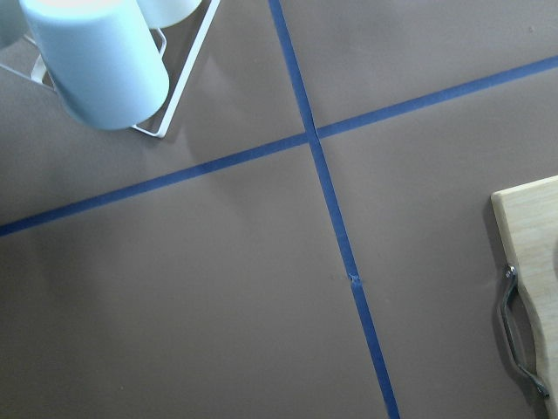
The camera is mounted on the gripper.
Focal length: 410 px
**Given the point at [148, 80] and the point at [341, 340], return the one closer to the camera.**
Looks like the point at [148, 80].

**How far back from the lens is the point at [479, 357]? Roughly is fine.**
Estimated at 356 millimetres.

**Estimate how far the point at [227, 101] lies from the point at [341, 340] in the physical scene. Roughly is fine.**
My estimate is 239 millimetres.

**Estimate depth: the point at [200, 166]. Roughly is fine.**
It's roughly 372 millimetres from the lens.

